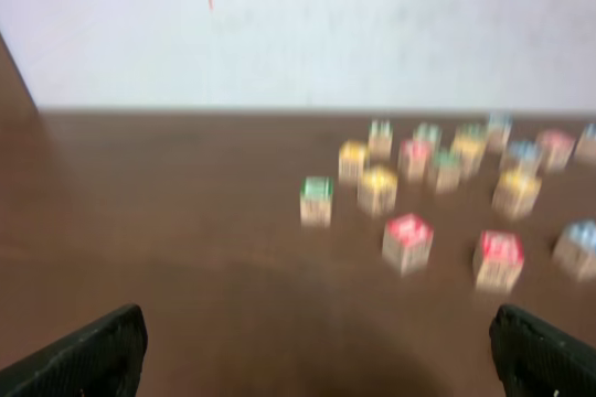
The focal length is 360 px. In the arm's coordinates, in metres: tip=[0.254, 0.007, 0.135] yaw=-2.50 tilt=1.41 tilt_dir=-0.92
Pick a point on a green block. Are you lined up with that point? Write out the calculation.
Green block: at (318, 186)
Going straight down, the gripper lands: below the image
Error right in the image ≈ 0.001 m
Error up in the image ≈ 0.242 m
Image right, in the arm's axes = (cos(yaw), sin(yaw)) = (cos(-2.50), sin(-2.50)) = (-0.801, -0.598)
Image up, in the arm's axes = (-sin(yaw), cos(yaw)) = (0.598, -0.801)
Move = error right · image right + error up · image up = 0.001 · (-0.801, -0.598) + 0.242 · (0.598, -0.801) = (0.144, -0.194) m
Target = tip + move = (0.254, 0.007) + (0.144, -0.194) = (0.398, -0.187) m
Length of the move = √(0.144² + (-0.194)²) = 0.242 m
Lined up (within 0.02 m)? 0.242 ≥ 0.02, so no
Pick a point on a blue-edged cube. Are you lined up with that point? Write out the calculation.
Blue-edged cube: at (588, 244)
Going straight down, the gripper lands: below the image
Error right in the image ≈ 0.220 m
Error up in the image ≈ 0.156 m
Image right, in the arm's axes = (cos(yaw), sin(yaw)) = (cos(-2.50), sin(-2.50)) = (-0.801, -0.598)
Image up, in the arm's axes = (-sin(yaw), cos(yaw)) = (0.598, -0.801)
Move = error right · image right + error up · image up = 0.220 · (-0.801, -0.598) + 0.156 · (0.598, -0.801) = (-0.083, -0.257) m
Target = tip + move = (0.254, 0.007) + (-0.083, -0.257) = (0.171, -0.250) m
Length of the move = √((-0.083)² + (-0.257)²) = 0.270 m
Lined up (within 0.02 m)? 0.270 ≥ 0.02, so no
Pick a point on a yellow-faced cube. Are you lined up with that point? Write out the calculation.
Yellow-faced cube: at (380, 181)
Going straight down, the gripper lands: below the image
Error right in the image ≈ 0.064 m
Error up in the image ≈ 0.252 m
Image right, in the arm's axes = (cos(yaw), sin(yaw)) = (cos(-2.50), sin(-2.50)) = (-0.801, -0.598)
Image up, in the arm's axes = (-sin(yaw), cos(yaw)) = (0.598, -0.801)
Move = error right · image right + error up · image up = 0.064 · (-0.801, -0.598) + 0.252 · (0.598, -0.801) = (0.099, -0.240) m
Target = tip + move = (0.254, 0.007) + (0.099, -0.240) = (0.353, -0.233) m
Length of the move = √(0.099² + (-0.240)²) = 0.260 m
Lined up (within 0.02 m)? 0.260 ≥ 0.02, so no
